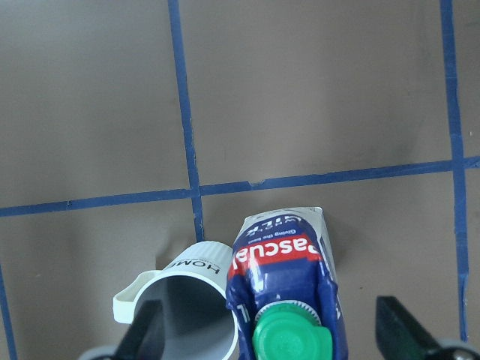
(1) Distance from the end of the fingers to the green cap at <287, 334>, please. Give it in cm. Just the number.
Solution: 1.5
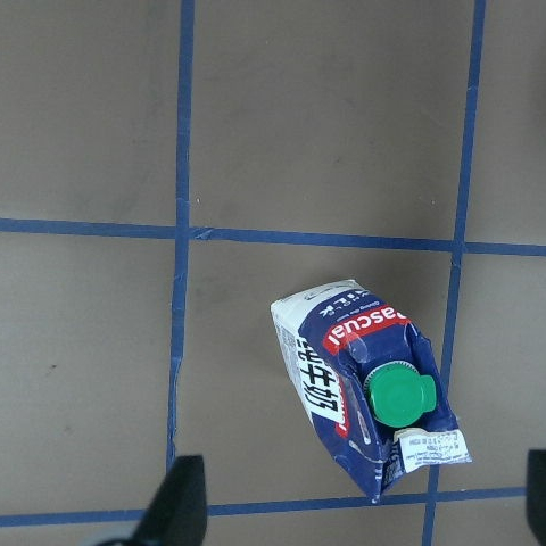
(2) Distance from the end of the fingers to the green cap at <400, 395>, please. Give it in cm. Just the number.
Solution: 11.5
